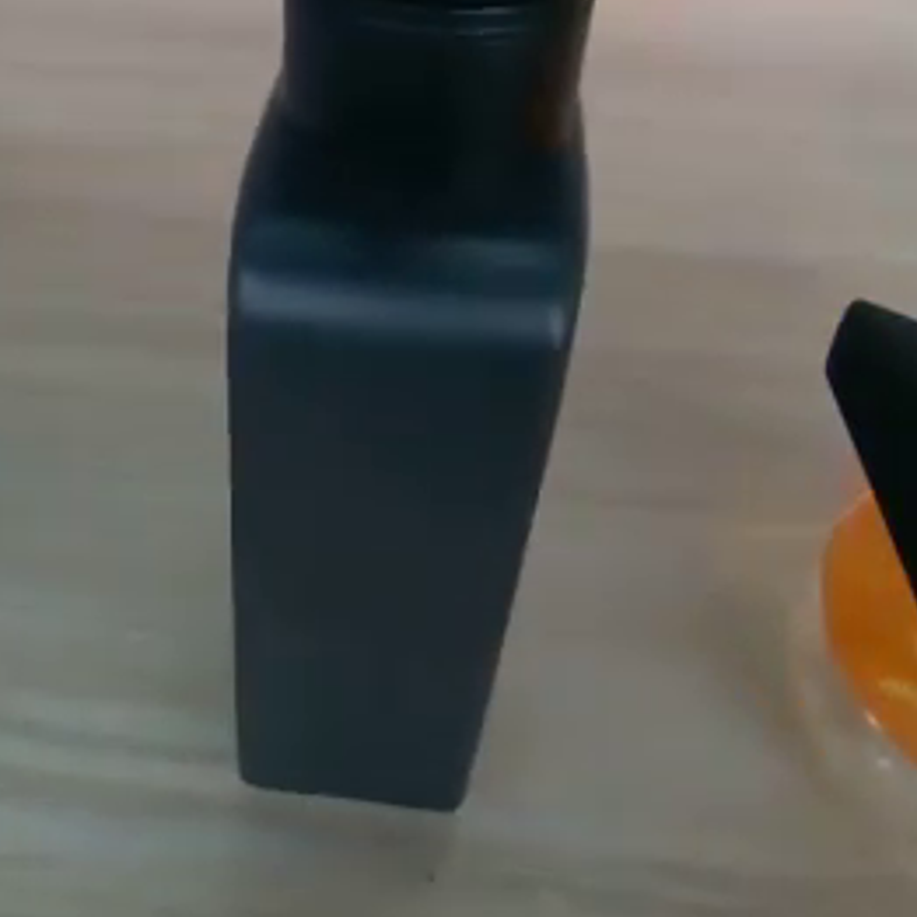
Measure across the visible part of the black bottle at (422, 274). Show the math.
True size ≈ 3.2 cm
Opposite edges: (234, 252), (578, 293)
Apparent size = √((578 - 234)² + (293 - 252)²) = 346 px
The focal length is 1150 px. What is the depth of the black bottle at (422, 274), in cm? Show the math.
Distance from the camera = focal length · true size / apparent size = 1150 · 3.2 / 346 = 10.6 cm
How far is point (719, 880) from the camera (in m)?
0.17
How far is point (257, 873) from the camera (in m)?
0.17
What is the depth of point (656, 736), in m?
0.19
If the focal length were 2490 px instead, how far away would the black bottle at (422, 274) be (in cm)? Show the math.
Distance from the camera = focal length · true size / apparent size = 2490 · 3.2 / 346 = 23.0 cm
